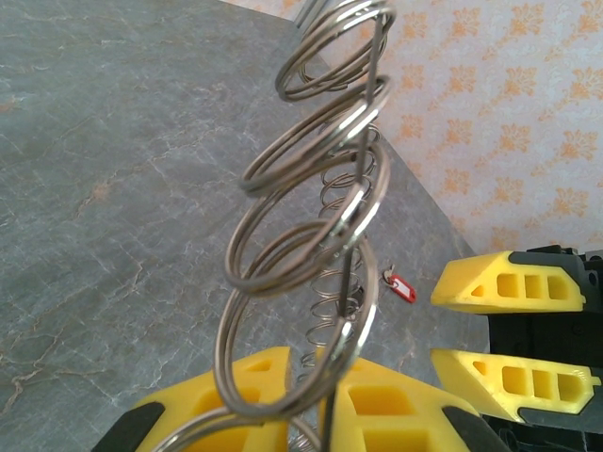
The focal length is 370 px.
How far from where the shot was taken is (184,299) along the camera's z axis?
0.972 feet

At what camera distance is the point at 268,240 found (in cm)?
38.8

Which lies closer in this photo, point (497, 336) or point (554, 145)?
point (497, 336)

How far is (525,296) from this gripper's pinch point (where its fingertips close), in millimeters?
122

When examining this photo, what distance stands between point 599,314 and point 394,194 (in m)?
0.451

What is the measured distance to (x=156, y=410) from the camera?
0.204 feet

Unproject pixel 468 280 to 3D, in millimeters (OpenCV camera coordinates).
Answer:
(77, 24, 165)

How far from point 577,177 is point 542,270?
57.2 cm

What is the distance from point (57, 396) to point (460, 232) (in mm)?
709

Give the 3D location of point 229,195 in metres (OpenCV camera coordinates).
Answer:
(-0.071, -0.033, 0.390)

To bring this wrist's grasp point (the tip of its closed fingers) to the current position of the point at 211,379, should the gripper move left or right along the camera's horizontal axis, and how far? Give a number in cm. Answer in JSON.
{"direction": "left", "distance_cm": 1.8}

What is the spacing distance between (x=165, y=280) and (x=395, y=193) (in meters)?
0.433

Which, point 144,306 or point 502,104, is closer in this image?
point 144,306

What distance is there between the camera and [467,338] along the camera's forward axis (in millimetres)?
506

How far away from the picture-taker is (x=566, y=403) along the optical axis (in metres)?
0.153

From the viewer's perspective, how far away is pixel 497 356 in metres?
0.155

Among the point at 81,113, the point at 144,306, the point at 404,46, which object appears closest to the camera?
the point at 144,306

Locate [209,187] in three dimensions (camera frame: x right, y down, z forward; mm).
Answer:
(-89, -40, 380)

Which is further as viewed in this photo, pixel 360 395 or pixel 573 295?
pixel 573 295

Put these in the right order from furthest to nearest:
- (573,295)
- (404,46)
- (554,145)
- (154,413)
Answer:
(404,46), (554,145), (573,295), (154,413)

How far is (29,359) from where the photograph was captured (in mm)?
218

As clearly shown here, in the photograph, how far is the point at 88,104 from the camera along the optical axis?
0.348 metres

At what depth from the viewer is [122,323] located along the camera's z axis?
0.852 ft

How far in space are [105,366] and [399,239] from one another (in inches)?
16.46

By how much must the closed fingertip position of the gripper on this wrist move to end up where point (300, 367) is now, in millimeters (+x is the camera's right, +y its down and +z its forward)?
(0, 1, 0)

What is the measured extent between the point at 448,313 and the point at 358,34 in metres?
0.593

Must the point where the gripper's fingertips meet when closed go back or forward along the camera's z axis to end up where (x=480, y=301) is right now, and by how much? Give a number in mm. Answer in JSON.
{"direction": "forward", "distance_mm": 66}
